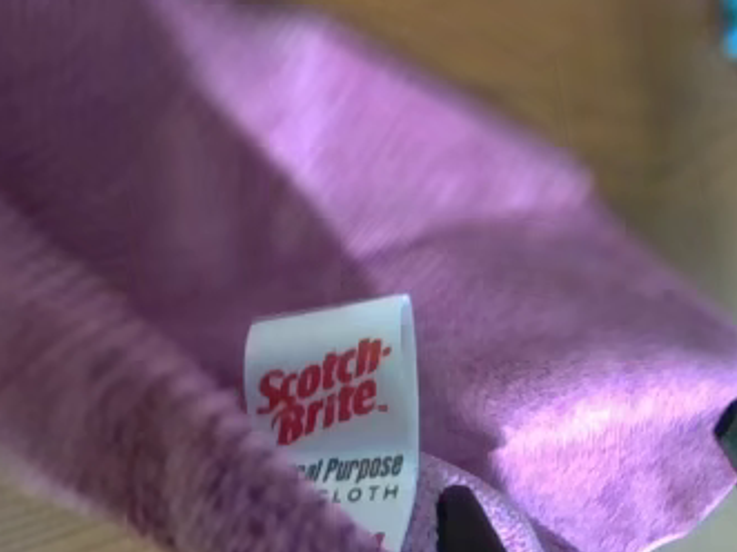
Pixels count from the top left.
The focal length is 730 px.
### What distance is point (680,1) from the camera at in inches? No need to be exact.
17 inches.

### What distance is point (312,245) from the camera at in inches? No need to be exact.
10 inches.

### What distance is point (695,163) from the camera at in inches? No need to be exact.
18 inches.

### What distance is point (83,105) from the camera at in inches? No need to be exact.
7 inches.

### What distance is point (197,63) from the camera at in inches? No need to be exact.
8 inches.

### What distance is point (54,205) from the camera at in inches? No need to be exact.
7 inches.

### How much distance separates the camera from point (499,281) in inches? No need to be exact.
11 inches.

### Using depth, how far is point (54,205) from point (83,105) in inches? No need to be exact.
1 inch.

